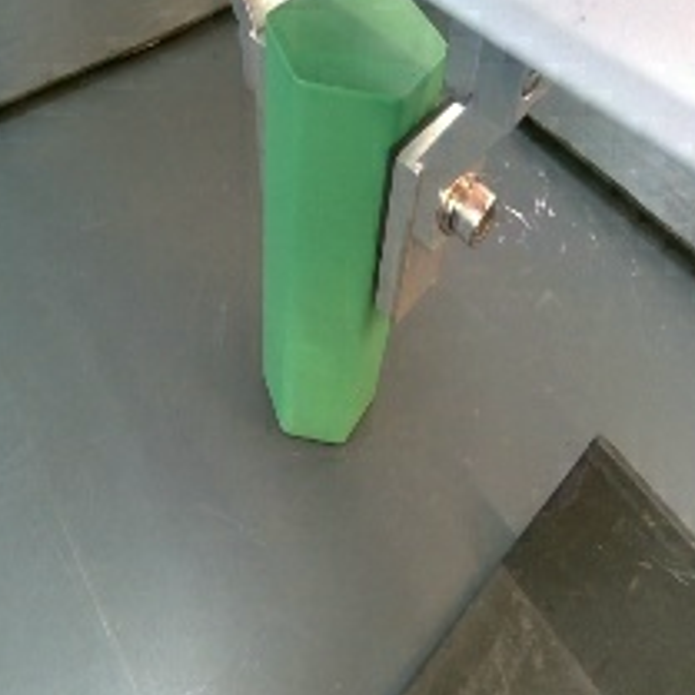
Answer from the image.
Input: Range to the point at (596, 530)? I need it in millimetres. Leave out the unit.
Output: 151
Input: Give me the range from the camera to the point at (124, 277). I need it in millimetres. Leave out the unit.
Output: 202
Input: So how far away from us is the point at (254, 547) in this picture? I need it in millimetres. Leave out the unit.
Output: 162
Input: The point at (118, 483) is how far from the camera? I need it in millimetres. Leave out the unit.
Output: 165
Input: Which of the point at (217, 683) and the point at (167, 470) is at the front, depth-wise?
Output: point at (217, 683)
